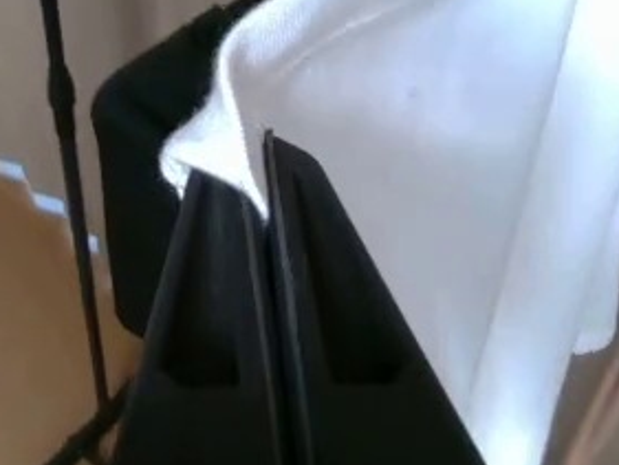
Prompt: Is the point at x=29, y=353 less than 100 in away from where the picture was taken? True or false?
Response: True.

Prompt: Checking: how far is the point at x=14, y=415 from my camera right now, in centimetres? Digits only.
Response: 139.2

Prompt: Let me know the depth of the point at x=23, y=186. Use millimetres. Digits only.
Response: 1686

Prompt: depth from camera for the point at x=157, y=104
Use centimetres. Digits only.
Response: 59.1

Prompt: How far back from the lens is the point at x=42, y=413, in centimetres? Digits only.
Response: 141.0

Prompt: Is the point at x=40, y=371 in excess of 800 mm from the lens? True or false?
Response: True.

